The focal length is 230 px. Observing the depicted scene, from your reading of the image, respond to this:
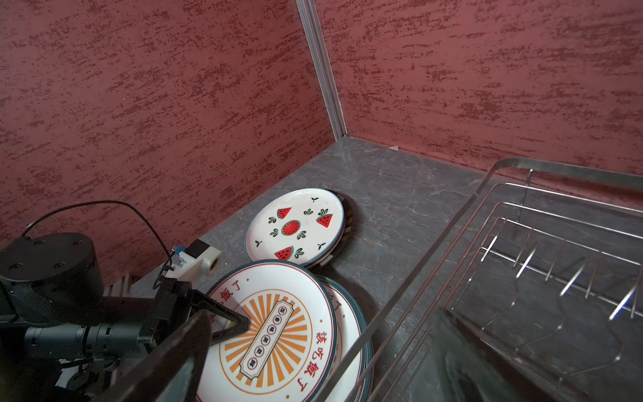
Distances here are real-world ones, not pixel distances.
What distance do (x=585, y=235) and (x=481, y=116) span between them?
225 millimetres

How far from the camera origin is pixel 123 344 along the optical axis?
0.224 meters

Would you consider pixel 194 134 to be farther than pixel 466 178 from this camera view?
Yes

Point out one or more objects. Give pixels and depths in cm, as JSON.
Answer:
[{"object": "rack", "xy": [521, 244], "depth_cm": 32.2}, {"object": "held plate", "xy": [275, 331], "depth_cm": 29.7}]

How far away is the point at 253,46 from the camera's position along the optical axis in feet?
1.888

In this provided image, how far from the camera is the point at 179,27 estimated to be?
0.486 metres

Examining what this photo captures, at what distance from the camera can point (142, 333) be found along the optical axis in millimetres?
221

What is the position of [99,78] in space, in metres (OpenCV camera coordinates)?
(-0.431, -0.216, 0.445)

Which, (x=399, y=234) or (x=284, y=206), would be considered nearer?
(x=399, y=234)

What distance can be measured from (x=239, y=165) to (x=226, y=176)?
0.046m

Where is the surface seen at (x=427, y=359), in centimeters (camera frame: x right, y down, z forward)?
(12.8, 17.9, 26.3)

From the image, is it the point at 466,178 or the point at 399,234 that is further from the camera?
the point at 466,178

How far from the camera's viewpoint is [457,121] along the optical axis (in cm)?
45.7

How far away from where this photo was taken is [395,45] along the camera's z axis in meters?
0.474

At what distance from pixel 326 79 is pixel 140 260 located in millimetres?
706

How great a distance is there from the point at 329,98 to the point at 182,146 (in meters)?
0.447

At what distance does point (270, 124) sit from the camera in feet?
2.192

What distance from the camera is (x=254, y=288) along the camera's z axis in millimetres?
329
